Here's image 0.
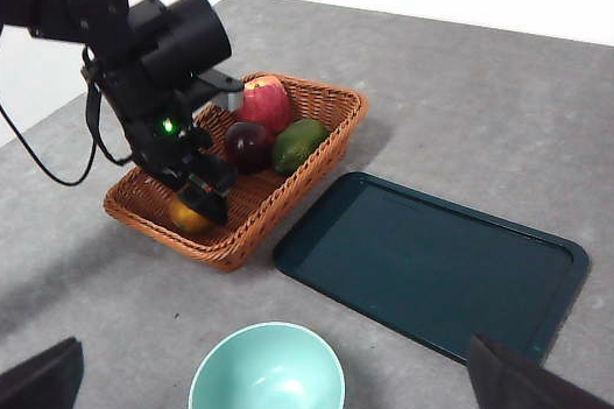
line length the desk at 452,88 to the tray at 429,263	30.2 cm.
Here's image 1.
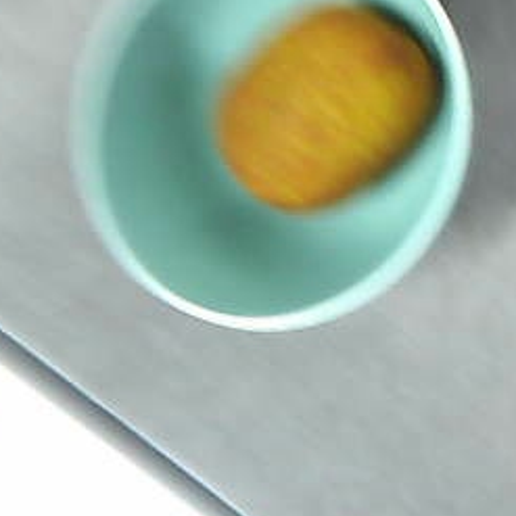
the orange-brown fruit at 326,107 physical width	6.8 cm.
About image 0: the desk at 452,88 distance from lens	69.7 cm.
